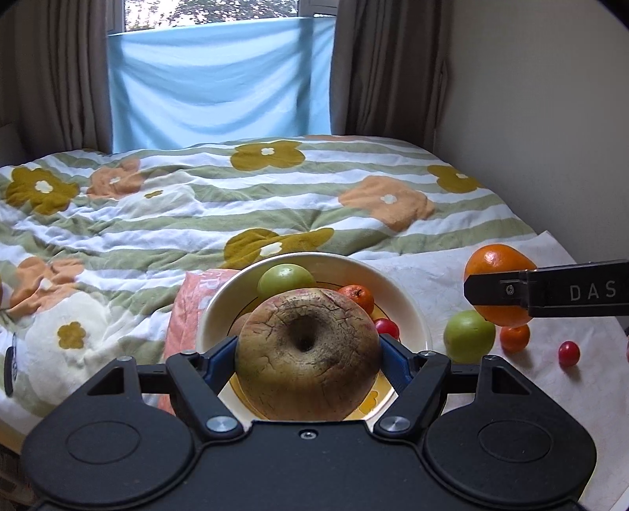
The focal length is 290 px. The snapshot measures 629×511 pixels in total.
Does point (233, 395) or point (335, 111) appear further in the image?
point (335, 111)

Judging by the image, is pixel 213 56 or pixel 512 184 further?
pixel 213 56

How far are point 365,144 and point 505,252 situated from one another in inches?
41.83

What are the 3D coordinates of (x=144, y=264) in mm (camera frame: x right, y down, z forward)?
(-386, -22, 614)

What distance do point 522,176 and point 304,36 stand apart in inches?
46.25

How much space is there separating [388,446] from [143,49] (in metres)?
1.59

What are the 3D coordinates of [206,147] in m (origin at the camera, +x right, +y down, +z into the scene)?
(-0.402, -0.495, 1.029)

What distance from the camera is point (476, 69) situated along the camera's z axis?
2.957 ft

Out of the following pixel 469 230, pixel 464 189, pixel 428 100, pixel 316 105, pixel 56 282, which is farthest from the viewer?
pixel 316 105

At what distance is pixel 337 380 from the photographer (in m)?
0.11

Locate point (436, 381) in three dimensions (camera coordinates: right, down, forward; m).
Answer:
(0.040, 0.033, 0.080)

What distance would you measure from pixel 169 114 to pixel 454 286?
4.760 feet

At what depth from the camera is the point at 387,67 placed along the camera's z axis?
1.13m

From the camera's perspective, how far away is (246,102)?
49.28 inches

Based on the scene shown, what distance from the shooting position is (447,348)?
0.829 feet

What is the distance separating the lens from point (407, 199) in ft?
2.73

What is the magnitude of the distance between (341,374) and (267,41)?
4.926 feet

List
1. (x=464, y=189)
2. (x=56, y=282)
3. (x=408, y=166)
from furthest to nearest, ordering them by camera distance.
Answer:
(x=408, y=166), (x=464, y=189), (x=56, y=282)

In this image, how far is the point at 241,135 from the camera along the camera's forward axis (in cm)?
134.7

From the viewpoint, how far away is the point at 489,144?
3.261 ft

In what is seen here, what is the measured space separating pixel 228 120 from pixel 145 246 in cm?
93.7

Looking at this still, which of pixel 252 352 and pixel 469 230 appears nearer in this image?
pixel 252 352

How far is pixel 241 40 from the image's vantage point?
1029mm
